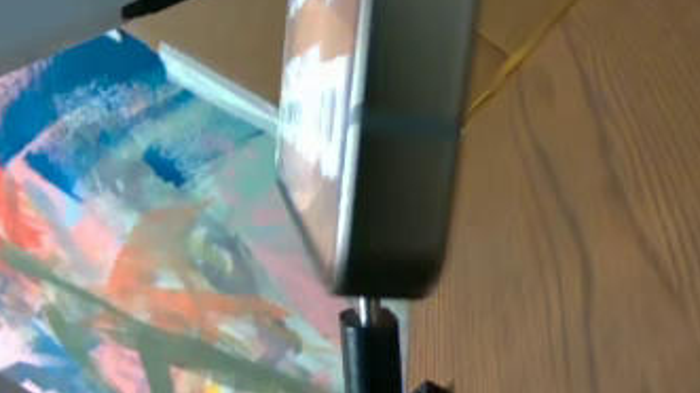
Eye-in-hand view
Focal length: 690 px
(1) From this vantage point, how far off is point <134, 159> in centimetres? Tell me briefly.
Solution: Along the camera's viewing axis, point <134, 159> is 90.1 centimetres out.
(2) I want to know how far point <5, 201> is from the camera. [centimetres] Use a full sentence.
Solution: As far as I can tell, point <5, 201> is 96.1 centimetres from the camera.
(3) How far away from the viewer does point <620, 349> sit in centimetres? Tell me briefly.
Solution: The depth of point <620, 349> is 38.4 centimetres.
(4) Judge whether point <155, 326> lies more than 220 centimetres away from the camera.
Solution: Nope.
(5) Tell me if point <629, 39> is farther away than point <273, 216>.
Solution: Nope.
